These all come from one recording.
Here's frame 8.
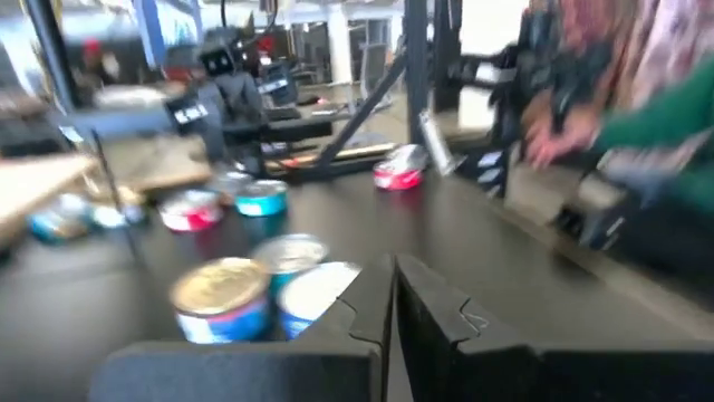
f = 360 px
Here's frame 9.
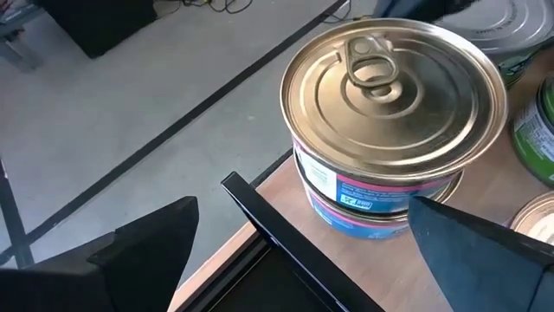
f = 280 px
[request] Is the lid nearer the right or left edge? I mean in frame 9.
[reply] right
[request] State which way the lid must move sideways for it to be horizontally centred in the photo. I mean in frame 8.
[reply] right
